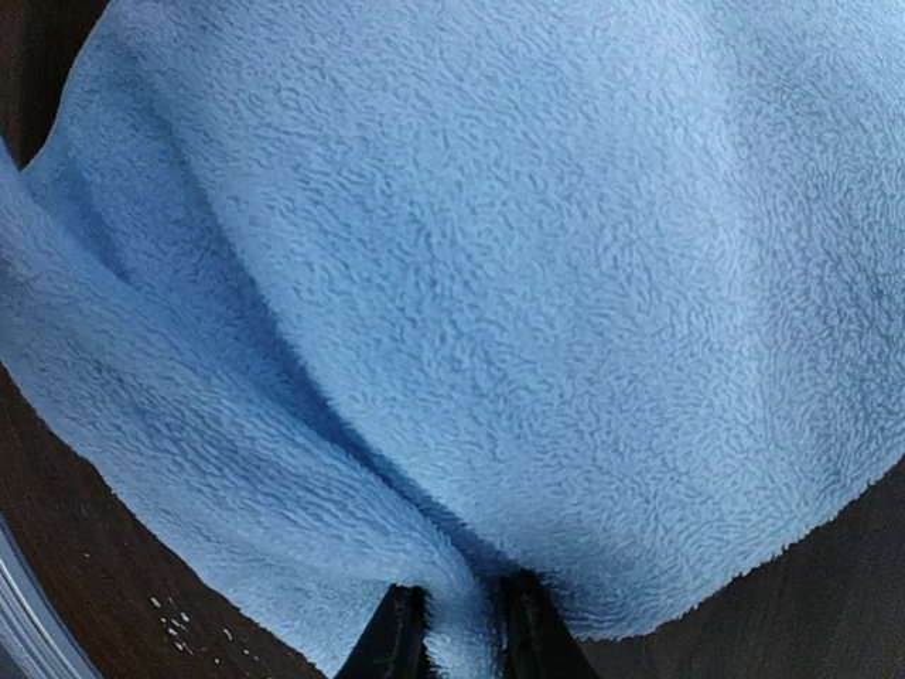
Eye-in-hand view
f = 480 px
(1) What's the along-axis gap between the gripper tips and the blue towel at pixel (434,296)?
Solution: 1.2 cm
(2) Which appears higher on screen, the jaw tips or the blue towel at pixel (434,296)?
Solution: the blue towel at pixel (434,296)
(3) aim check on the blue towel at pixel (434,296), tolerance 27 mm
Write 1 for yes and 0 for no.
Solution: 0
